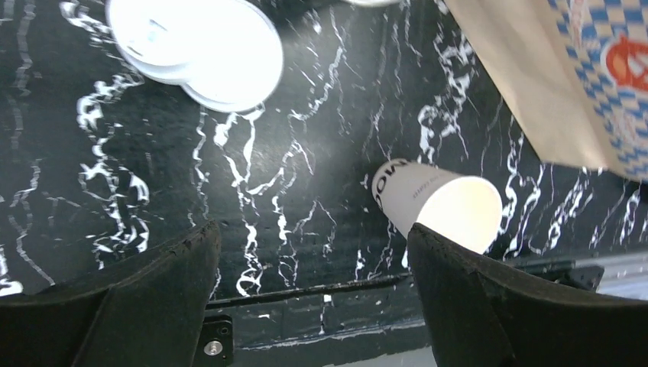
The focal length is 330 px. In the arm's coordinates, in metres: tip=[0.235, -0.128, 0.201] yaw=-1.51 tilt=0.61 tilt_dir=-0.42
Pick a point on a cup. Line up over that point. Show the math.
Cup: pixel (442, 203)
Spot straight below the gripper: (255, 141)
Gap right in the picture ~ 0.138 m
Gap up in the picture ~ -0.038 m
Picture right, in the arm's axes = (cos(yaw), sin(yaw)) = (cos(-1.51), sin(-1.51)) = (0.061, -0.998)
Picture up, in the arm's axes = (-sin(yaw), cos(yaw)) = (0.998, 0.061)
Move = gap right * picture right + gap up * picture up = 0.138 * (0.061, -0.998) + (-0.038) * (0.998, 0.061) = (-0.030, -0.140) m
Goal = tip + move = (0.235, -0.128) + (-0.030, -0.140) = (0.205, -0.268) m
Length of the move = sqrt((-0.030)**2 + (-0.140)**2) = 0.143 m
Lined up before moving (within 0.02 m)? 0.143 >= 0.02, so no
